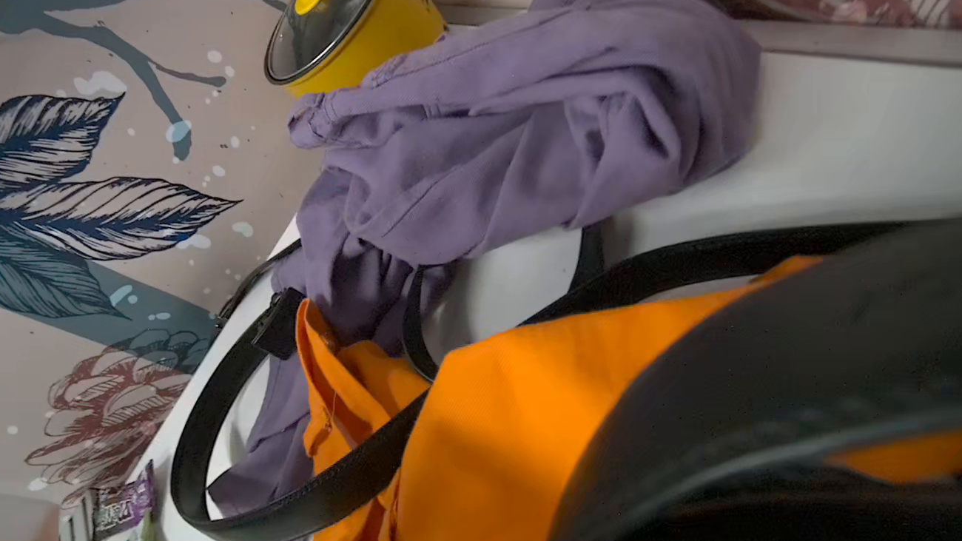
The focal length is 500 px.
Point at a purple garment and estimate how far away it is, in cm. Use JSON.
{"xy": [580, 106], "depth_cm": 28.5}
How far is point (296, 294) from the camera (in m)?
0.481
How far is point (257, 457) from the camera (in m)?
0.446
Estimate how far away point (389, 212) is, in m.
0.332
